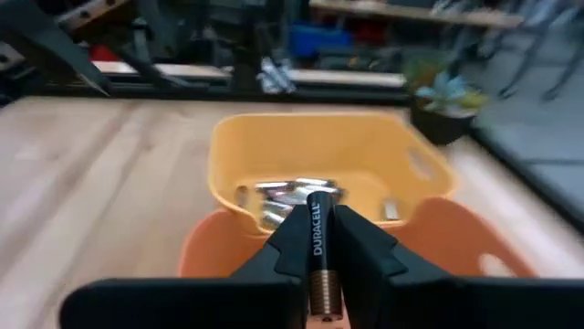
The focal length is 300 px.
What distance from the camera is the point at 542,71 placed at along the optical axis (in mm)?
3227

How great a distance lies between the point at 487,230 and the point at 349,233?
16.2cm

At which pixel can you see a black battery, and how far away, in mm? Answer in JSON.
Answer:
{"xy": [318, 239], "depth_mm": 90}

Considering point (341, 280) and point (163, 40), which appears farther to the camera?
point (163, 40)

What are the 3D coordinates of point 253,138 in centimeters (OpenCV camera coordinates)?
(-4.0, -2.8, 29.7)

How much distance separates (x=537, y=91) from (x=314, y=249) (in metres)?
4.05

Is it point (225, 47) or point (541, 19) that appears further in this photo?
point (541, 19)

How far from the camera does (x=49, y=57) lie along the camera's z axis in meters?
0.19

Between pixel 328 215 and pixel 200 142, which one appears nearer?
pixel 328 215

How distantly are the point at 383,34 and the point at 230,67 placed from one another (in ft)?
9.52

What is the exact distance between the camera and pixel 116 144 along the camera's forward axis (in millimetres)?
380

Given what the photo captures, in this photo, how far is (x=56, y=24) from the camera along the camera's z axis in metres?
0.18

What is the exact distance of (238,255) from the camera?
20.8 cm

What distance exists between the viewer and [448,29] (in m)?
2.65

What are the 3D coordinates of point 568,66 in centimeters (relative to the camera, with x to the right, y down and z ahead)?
(273.7, -100.1, 291.7)

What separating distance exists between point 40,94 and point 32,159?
0.20 metres

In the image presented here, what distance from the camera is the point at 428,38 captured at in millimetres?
2776

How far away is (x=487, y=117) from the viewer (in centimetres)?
253.9
